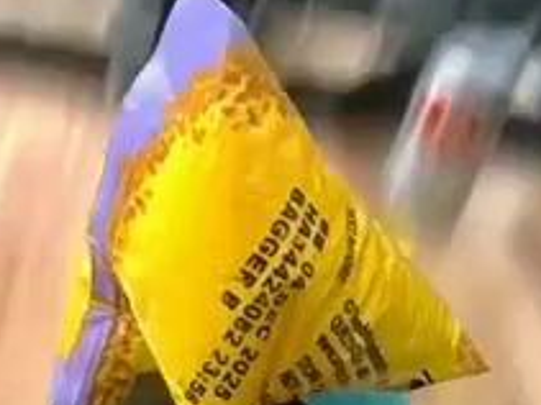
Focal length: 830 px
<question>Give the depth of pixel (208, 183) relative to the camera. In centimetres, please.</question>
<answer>9.4 centimetres</answer>
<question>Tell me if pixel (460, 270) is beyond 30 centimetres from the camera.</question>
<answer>Yes</answer>
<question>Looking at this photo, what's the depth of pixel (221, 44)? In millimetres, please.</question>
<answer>99 millimetres</answer>
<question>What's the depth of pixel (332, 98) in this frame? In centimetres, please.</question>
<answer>73.8 centimetres</answer>
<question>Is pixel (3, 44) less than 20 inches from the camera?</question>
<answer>No</answer>
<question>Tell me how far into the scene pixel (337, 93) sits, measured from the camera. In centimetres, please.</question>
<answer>73.9 centimetres</answer>
